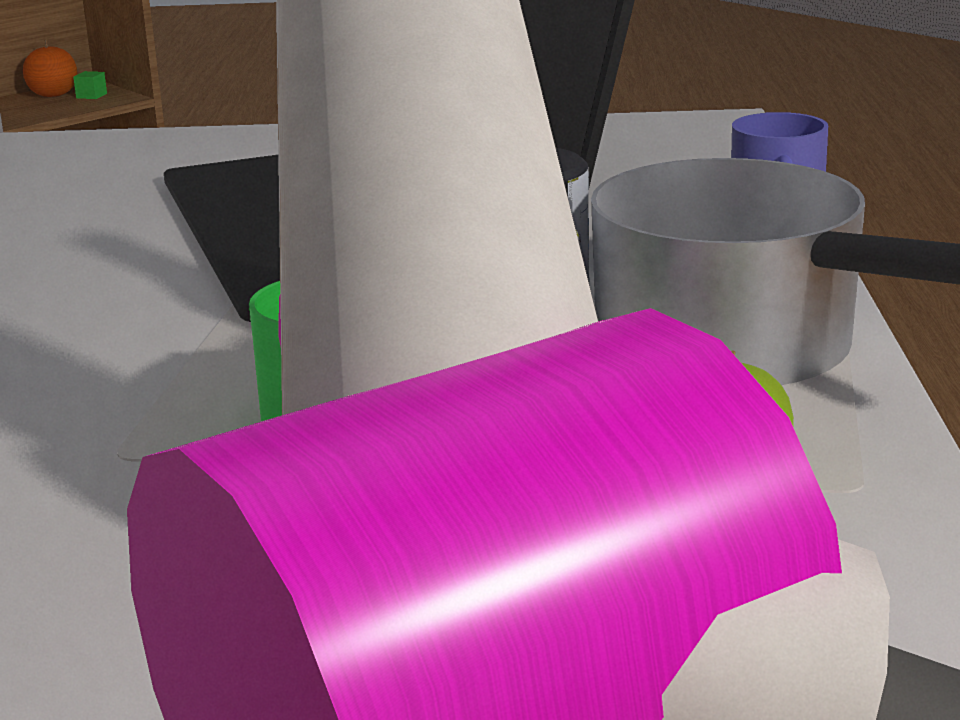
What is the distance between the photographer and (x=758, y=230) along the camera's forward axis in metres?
1.093

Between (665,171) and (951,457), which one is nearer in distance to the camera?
(951,457)

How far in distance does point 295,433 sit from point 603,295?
0.732m

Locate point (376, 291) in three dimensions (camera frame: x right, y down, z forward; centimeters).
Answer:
(-2.2, -1.5, 33.9)

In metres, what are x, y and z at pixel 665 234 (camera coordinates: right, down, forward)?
(0.127, -0.086, 1.095)

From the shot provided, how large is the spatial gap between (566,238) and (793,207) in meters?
0.728

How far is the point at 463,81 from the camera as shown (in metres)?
0.398

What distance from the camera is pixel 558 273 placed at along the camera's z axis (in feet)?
1.161

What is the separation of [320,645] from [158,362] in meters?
0.814

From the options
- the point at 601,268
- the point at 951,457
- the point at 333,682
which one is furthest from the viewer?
the point at 601,268

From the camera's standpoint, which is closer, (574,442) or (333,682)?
(333,682)

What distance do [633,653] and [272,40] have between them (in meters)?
4.777

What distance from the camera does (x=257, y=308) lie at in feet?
2.993

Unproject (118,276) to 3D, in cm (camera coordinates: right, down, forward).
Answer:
(-26.9, -6.2, 119.2)

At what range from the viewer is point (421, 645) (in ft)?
0.847

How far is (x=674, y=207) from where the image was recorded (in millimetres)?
1091

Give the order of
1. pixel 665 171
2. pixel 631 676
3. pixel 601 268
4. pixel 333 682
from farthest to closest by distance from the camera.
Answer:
pixel 665 171 > pixel 601 268 > pixel 631 676 > pixel 333 682

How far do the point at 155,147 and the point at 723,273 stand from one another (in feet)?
2.425

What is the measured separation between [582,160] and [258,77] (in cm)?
355.7

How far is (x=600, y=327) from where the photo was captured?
12.74 inches

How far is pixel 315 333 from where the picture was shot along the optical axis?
345 millimetres

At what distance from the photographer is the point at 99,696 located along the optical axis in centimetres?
70.7
